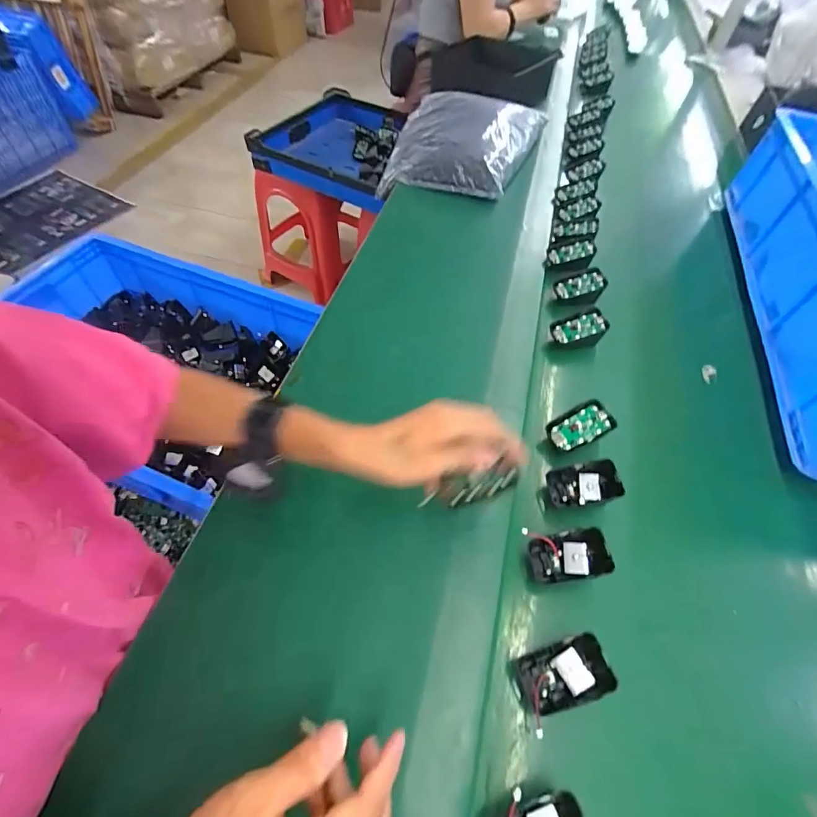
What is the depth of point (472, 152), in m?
0.842
